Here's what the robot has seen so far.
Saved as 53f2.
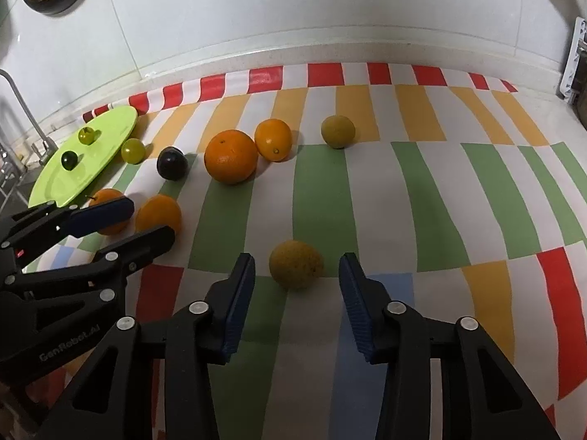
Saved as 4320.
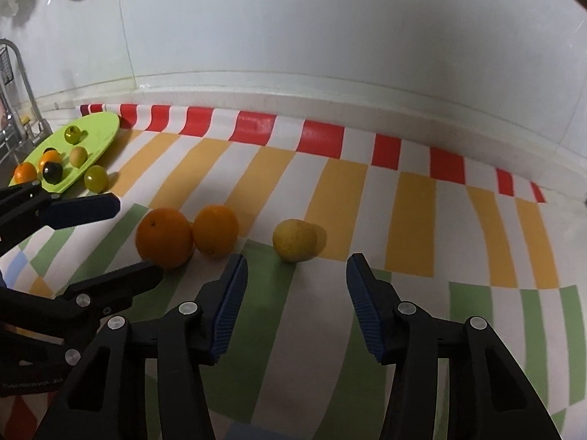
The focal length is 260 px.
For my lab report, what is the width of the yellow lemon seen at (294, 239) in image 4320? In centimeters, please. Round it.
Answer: I'd put it at 3 centimetres.
